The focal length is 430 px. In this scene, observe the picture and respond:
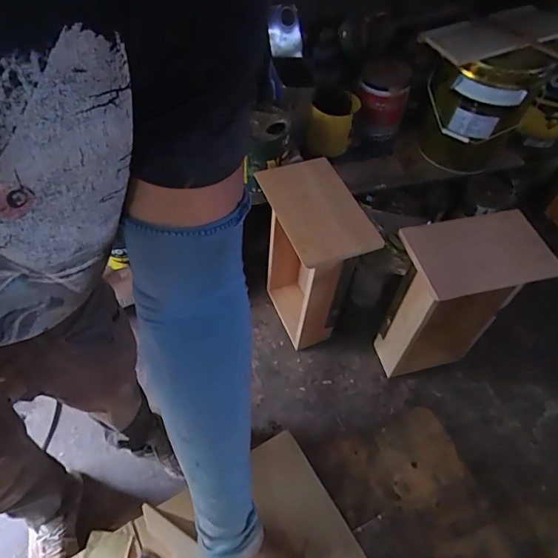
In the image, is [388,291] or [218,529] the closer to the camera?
[218,529]

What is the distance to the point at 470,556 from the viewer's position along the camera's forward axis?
73.1cm

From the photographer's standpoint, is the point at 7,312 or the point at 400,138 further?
the point at 400,138

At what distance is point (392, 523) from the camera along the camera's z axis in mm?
765

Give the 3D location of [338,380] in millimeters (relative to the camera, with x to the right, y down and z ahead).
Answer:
(193, 328, 1390)

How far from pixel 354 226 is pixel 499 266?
1.634 feet

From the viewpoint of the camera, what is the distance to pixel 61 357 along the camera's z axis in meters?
0.549

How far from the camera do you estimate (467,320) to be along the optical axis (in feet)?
4.097

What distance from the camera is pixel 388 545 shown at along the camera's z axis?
74.4cm

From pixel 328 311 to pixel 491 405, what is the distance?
0.631 meters

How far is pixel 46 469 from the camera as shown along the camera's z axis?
0.985m

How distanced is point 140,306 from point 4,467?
1.596 feet

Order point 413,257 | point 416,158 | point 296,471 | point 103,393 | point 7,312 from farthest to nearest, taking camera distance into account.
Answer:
point 416,158
point 413,257
point 296,471
point 103,393
point 7,312

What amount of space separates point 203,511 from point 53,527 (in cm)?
84.3

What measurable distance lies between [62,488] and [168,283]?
93.2 cm

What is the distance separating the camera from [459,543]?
73.5 cm

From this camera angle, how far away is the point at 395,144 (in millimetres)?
1578

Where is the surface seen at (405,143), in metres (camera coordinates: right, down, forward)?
(0.455, -0.487, 1.544)

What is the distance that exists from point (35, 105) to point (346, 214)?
3.021 feet

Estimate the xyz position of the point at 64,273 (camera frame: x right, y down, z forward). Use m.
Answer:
(-0.145, -0.004, 0.290)

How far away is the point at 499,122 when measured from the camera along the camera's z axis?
137.3cm

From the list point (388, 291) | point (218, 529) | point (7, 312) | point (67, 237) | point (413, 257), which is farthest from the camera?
point (388, 291)

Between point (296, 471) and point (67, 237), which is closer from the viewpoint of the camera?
point (67, 237)
